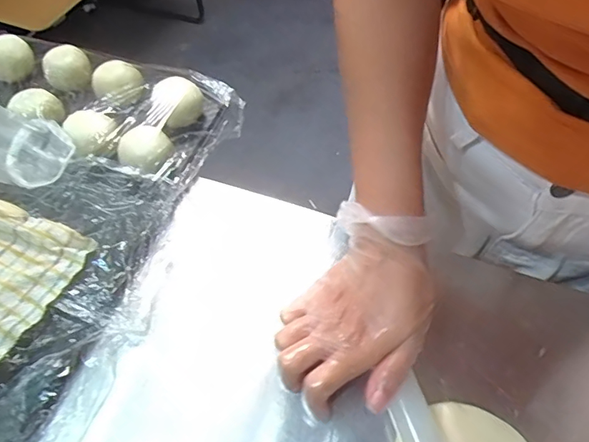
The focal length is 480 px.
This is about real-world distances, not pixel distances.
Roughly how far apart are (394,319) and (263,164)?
1240mm

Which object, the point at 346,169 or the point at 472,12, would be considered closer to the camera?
the point at 472,12

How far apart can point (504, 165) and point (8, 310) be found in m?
0.39

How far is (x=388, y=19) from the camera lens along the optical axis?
1.086 feet

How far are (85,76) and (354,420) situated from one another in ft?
1.43

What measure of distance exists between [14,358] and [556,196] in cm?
40.3

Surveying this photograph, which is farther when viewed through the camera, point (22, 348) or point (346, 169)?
point (346, 169)

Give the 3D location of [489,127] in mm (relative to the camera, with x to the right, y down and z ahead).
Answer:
(138, -66, 346)

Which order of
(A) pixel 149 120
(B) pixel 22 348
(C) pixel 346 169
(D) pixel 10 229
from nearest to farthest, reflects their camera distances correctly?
1. (B) pixel 22 348
2. (D) pixel 10 229
3. (A) pixel 149 120
4. (C) pixel 346 169

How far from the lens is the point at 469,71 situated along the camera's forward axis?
354 mm

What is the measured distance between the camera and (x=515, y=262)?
0.47 metres

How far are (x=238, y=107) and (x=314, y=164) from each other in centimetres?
109.1

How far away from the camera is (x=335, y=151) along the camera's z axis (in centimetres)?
163.3

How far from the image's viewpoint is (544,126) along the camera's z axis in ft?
1.05

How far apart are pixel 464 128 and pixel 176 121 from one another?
264 millimetres

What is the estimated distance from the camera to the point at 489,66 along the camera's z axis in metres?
0.34

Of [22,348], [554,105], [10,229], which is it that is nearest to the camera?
[554,105]

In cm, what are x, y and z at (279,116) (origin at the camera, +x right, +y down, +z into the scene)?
(-5.7, -38.4, 176.0)

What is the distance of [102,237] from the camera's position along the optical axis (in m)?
0.40

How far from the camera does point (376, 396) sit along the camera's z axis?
31.9 centimetres

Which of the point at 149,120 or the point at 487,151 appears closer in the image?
the point at 487,151

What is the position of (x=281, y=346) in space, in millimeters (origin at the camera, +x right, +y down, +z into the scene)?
(-9, 85, 330)

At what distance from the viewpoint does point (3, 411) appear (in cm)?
34.1
